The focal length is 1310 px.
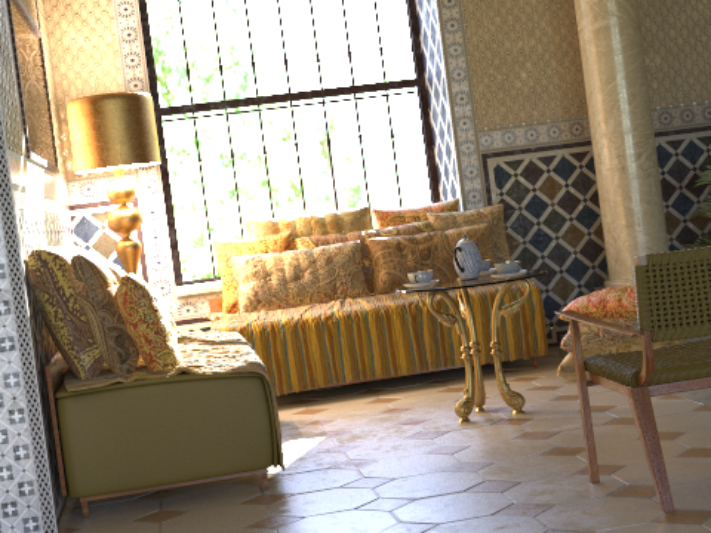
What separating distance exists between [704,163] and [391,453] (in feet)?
19.5

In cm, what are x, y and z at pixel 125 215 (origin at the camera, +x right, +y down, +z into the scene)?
(-197, -44, 1122)

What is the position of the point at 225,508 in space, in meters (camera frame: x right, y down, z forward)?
(-0.73, 1.37, 7.46)

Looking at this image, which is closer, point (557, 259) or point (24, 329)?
point (24, 329)

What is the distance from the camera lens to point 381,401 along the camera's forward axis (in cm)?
1066

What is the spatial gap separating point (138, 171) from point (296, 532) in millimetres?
6117

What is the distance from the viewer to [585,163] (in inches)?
502

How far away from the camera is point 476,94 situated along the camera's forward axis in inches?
495

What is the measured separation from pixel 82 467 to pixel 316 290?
4316mm

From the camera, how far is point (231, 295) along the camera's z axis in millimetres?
11742

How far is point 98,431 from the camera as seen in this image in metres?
7.58

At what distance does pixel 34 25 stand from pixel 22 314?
396cm

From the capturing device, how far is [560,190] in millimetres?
12729

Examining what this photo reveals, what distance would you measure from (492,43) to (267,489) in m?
6.18

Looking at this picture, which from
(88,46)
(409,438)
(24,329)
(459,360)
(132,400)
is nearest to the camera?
(24,329)

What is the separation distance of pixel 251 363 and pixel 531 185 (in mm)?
5416

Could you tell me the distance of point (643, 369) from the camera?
6.23 m

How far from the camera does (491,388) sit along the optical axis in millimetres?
10617

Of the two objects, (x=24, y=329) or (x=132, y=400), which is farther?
(x=132, y=400)

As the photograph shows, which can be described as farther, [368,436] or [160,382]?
[368,436]

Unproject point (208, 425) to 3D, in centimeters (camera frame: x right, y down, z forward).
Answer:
(-86, 92, 767)

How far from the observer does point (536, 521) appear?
20.6 feet

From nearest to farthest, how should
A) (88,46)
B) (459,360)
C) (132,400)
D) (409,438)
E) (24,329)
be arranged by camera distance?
(24,329), (132,400), (409,438), (459,360), (88,46)
